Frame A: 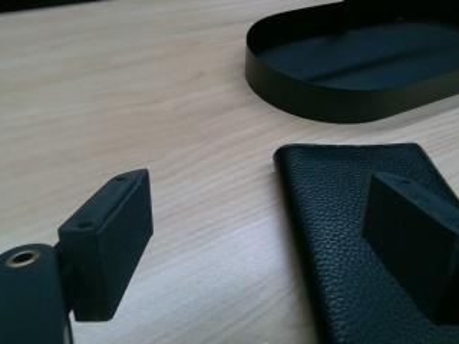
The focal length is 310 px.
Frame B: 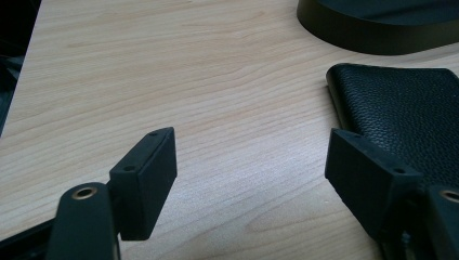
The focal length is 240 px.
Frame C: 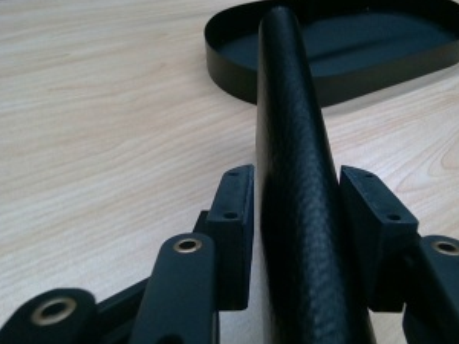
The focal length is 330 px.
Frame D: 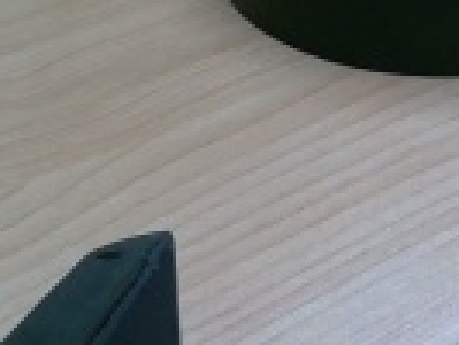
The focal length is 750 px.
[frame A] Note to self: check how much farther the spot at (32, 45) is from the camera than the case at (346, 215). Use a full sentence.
Seen from the camera, the spot at (32, 45) lies further off than the case at (346, 215) by about 16.2 cm.
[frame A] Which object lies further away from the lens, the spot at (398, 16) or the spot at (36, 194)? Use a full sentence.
Of the spot at (398, 16) and the spot at (36, 194), the one farther from the camera is the spot at (398, 16).
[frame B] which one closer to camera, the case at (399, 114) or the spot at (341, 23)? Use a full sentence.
Between the case at (399, 114) and the spot at (341, 23), the one that comes first in depth is the case at (399, 114).
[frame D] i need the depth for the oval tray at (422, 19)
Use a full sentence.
The distance between the lens and the oval tray at (422, 19) is 22.4 cm.
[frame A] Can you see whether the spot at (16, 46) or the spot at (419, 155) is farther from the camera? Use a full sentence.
Of the spot at (16, 46) and the spot at (419, 155), the one with the larger depth is the spot at (16, 46).
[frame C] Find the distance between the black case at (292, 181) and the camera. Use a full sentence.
The black case at (292, 181) has a depth from the camera of 9.1 cm.
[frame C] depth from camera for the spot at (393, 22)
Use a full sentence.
The estimated depth of the spot at (393, 22) from the camera is 38.2 cm.
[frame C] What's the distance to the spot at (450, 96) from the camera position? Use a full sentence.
The depth of the spot at (450, 96) is 27.4 cm.
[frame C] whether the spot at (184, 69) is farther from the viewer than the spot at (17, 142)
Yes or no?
Yes
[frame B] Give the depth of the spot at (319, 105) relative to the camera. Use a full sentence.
Measured from the camera, the spot at (319, 105) is 18.4 cm away.
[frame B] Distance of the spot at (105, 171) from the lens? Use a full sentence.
The distance between the lens and the spot at (105, 171) is 14.6 cm.
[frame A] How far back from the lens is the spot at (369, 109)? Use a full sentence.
Looking through the camera, the spot at (369, 109) is about 23.5 cm away.
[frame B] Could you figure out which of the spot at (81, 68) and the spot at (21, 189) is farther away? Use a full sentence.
Of the spot at (81, 68) and the spot at (21, 189), the one with the larger depth is the spot at (81, 68).
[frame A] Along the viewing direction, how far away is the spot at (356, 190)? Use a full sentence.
The z-distance from the camera to the spot at (356, 190) is 17.3 cm.
